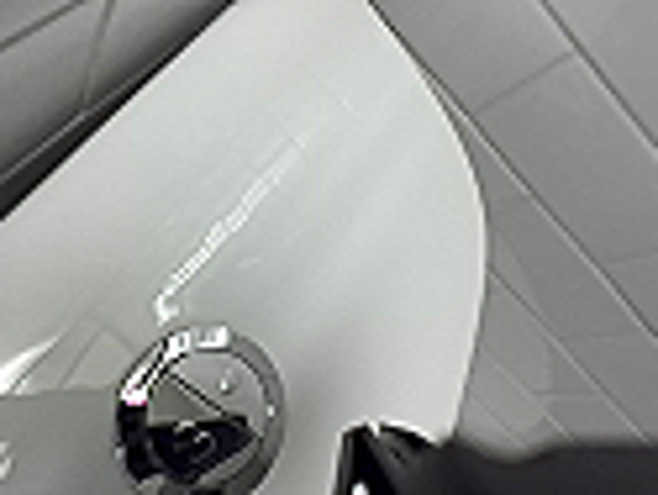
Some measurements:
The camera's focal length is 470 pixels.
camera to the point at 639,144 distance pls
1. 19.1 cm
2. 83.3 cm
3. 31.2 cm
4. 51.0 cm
3
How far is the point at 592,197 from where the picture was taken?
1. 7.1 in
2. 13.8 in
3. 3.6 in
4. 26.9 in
2
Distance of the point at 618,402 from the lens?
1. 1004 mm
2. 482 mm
2
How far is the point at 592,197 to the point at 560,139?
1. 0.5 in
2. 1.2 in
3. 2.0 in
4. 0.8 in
3
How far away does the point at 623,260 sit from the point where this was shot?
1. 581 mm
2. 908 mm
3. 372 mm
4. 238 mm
3
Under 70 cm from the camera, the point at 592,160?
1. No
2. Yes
2
